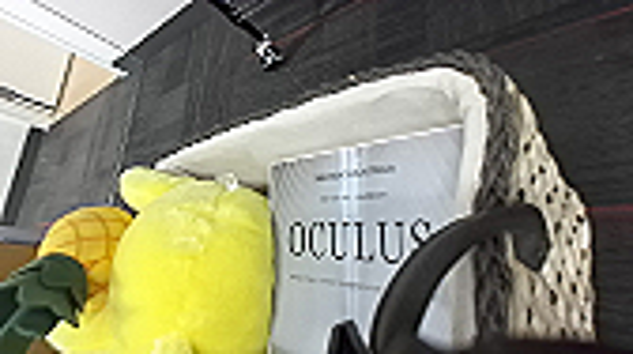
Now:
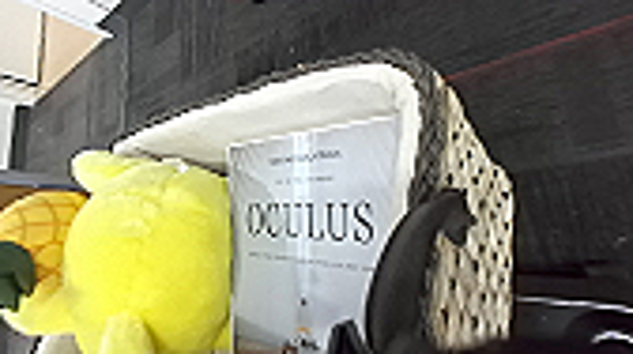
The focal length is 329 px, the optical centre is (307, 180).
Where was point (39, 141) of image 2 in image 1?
[43, 167]
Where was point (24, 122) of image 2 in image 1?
[35, 144]
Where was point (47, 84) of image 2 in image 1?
[64, 109]
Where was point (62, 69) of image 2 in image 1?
[78, 98]
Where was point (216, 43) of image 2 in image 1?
[221, 104]
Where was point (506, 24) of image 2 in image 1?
[581, 158]
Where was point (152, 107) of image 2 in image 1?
[148, 159]
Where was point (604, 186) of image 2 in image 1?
out of view
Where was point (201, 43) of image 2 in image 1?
[207, 101]
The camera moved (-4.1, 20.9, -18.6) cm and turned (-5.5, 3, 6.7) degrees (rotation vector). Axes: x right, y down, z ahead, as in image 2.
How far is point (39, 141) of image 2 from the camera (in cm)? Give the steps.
Match in image 1: (43, 167)
Lens distortion: small
Without the rotation = (43, 167) rotated by (5.5, -3, -6.7) degrees = (11, 168)
Parallax in x = 11 − 39 = -28 px
Pixels from centre = 11 − 307 = -296 px
Depth = (focal length × move right − pixels from centre × move ahead) ÷ parallax = (329 × (-4.1) − (-296) × (-18.6)) ÷ (-28) = (-1348.9 − 5505.6) ÷ (-28) = -6854.5 ÷ (-28) = 244.8 cm
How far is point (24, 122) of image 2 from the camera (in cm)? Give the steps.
Match in image 1: (35, 144)
Lens distortion: small
Without the rotation = (35, 144) rotated by (5.5, -3, -6.7) degrees = (-3, 144)
Parallax in x = -3 − 24 = -27 px
Pixels from centre = -3 − 307 = -310 px
Depth = (focal length × move right − pixels from centre × move ahead) ÷ parallax = (329 × (-4.1) − (-310) × (-18.6)) ÷ (-27) = (-1348.9 − 5766) ÷ (-27) = -7114.9 ÷ (-27) = 263.5 cm
